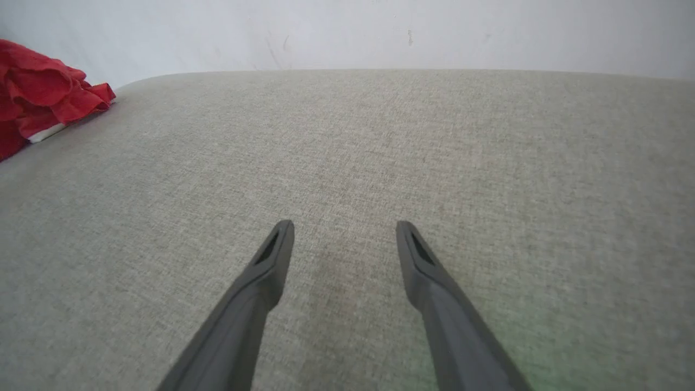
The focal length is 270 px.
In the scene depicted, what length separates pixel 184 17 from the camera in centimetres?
53.2

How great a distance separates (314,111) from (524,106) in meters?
0.153

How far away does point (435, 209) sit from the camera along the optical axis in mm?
124

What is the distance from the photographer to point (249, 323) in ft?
0.219

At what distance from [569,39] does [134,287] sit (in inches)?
18.97

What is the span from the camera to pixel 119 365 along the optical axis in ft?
0.331

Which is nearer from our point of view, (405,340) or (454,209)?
(405,340)

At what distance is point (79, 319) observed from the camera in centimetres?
11.8

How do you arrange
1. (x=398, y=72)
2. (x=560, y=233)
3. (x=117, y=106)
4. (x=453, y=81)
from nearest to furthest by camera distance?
(x=560, y=233), (x=453, y=81), (x=398, y=72), (x=117, y=106)

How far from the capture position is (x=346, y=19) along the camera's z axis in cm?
41.1

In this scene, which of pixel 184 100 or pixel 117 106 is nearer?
pixel 184 100

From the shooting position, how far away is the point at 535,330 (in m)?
0.084

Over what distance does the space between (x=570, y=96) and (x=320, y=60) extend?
0.396 metres

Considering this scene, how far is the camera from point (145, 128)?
0.249 metres

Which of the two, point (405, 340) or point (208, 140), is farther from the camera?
point (208, 140)

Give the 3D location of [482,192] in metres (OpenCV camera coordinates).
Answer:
(0.065, -0.001, 0.127)

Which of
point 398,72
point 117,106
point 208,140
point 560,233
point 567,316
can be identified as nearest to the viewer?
point 567,316

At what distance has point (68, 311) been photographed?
12.2 cm

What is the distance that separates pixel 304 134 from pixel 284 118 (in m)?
0.037

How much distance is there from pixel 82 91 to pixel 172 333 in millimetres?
333

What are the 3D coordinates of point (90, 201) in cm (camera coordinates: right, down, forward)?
(-17.4, 0.5, 17.7)

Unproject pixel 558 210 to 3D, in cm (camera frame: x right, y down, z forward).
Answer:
(9.2, 0.7, 11.3)

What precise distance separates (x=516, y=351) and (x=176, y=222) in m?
0.163
